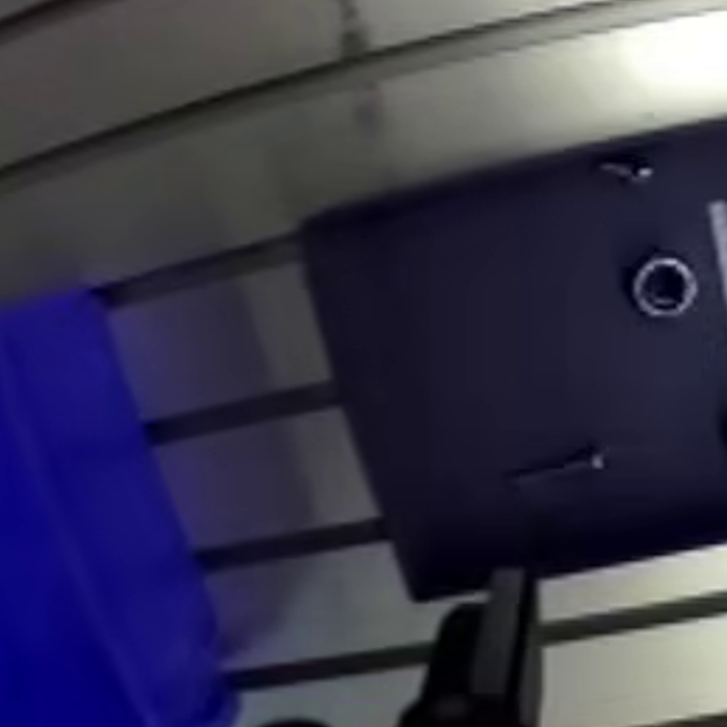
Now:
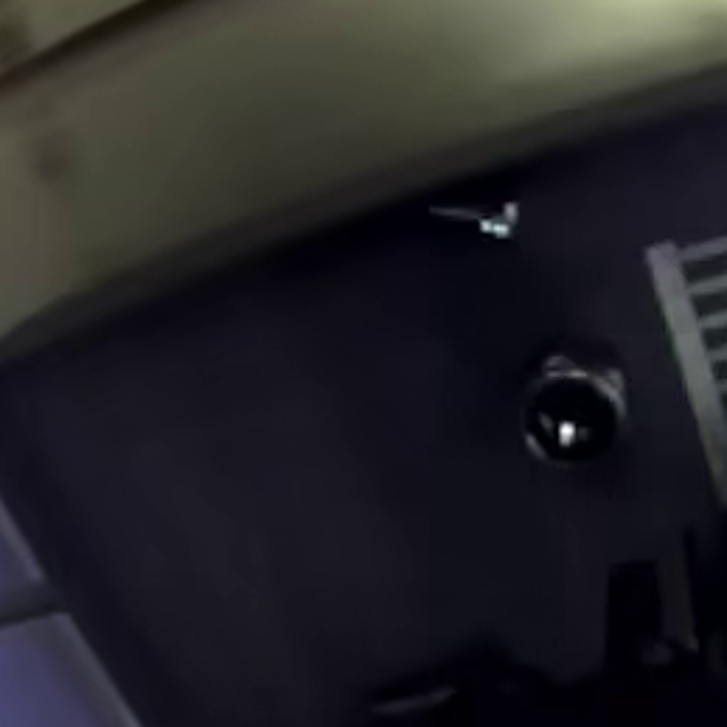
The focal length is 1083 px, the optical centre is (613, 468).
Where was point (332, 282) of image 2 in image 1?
[537, 203]
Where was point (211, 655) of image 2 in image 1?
[412, 433]
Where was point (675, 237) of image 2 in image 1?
[726, 198]
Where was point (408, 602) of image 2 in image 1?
[545, 406]
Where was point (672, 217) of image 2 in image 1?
[726, 186]
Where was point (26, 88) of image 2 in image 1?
[358, 70]
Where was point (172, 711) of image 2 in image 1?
[386, 460]
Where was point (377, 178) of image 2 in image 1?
[570, 149]
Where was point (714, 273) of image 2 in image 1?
out of view
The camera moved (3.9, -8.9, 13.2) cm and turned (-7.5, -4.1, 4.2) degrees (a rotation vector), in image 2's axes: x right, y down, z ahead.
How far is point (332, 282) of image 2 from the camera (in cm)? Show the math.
Match in image 1: (537, 203)
Lens distortion: too large to triangulate
Estimated depth ~ 17.4 cm
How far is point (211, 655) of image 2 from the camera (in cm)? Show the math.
Match in image 1: (412, 433)
Lens distortion: too large to triangulate
Estimated depth ~ 20.3 cm
